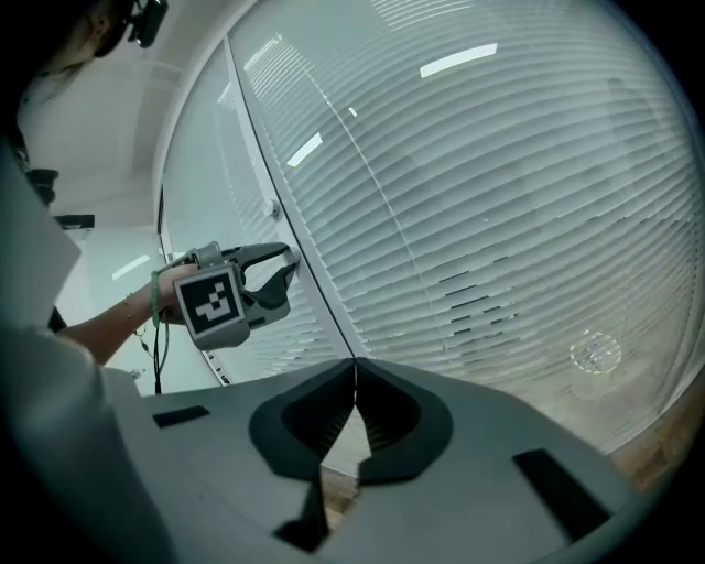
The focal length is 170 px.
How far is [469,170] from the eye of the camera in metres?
0.160

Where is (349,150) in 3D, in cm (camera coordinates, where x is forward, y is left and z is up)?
(21.8, 0.6, 20.0)

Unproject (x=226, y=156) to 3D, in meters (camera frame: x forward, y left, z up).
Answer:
(0.357, 0.382, 0.370)

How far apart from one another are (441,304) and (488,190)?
0.162 m

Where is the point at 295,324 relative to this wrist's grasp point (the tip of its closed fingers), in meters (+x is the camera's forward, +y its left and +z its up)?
(0.259, 0.127, -0.049)

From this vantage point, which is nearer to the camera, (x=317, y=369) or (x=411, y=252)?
(x=317, y=369)

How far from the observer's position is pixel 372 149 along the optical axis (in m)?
0.204

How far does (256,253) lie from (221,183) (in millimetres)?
403

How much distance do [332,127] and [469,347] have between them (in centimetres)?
40.6

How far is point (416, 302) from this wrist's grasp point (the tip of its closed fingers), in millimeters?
160

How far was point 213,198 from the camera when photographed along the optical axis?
1.396ft

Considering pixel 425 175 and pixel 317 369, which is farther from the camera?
pixel 425 175

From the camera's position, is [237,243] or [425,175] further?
[237,243]

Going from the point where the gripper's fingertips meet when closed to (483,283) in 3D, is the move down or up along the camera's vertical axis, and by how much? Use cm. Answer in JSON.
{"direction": "up", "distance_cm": 4.9}

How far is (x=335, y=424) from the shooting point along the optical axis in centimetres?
8.0

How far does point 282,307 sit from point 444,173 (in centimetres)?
28.1

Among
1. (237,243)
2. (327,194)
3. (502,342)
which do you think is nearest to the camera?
(502,342)

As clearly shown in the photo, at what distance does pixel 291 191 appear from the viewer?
28.0cm

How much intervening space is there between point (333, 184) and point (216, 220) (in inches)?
18.10

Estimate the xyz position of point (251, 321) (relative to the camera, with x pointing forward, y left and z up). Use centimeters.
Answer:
(18.6, 12.8, -5.1)

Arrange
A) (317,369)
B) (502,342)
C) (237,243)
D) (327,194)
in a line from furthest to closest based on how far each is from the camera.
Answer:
(237,243), (327,194), (502,342), (317,369)

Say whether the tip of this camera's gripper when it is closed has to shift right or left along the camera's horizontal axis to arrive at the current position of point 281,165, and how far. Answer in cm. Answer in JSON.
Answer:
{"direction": "left", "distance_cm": 13.6}

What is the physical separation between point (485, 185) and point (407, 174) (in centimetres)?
10.2

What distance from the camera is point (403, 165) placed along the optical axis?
19.4 centimetres

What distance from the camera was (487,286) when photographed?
0.181 meters

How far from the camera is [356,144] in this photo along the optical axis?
212 millimetres

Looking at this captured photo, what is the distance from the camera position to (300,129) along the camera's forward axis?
0.243 metres
